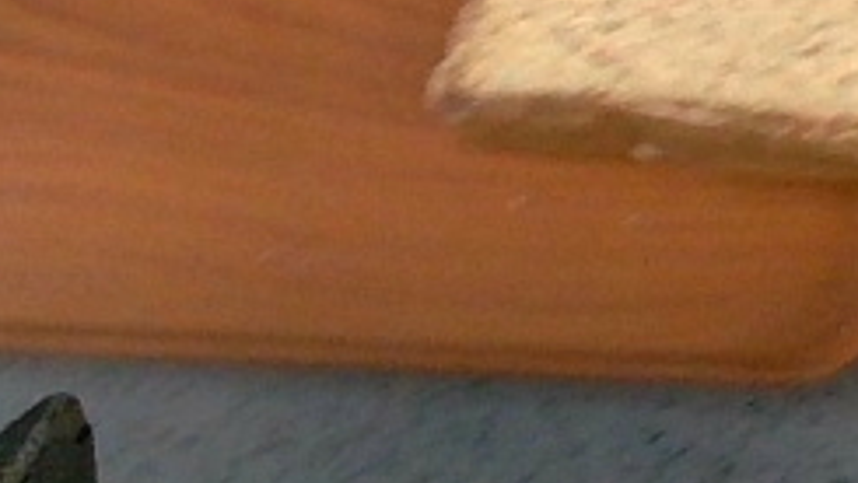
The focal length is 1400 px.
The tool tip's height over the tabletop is 17.9 centimetres.
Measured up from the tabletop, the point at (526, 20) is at 1.8 centimetres.
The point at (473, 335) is 0.0 centimetres above the tabletop.
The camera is 27.7 centimetres above the tabletop.
